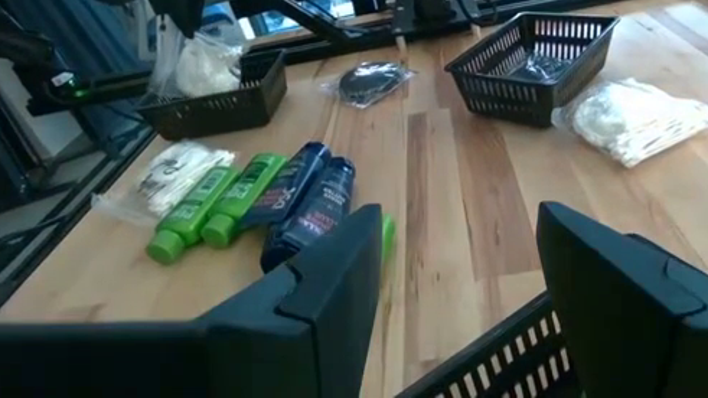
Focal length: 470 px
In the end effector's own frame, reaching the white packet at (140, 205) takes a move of 26.8 cm left, 15.0 cm down and 27.8 cm forward.
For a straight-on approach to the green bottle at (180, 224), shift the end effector 19.8 cm left and 13.3 cm down.
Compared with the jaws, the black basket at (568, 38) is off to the right.
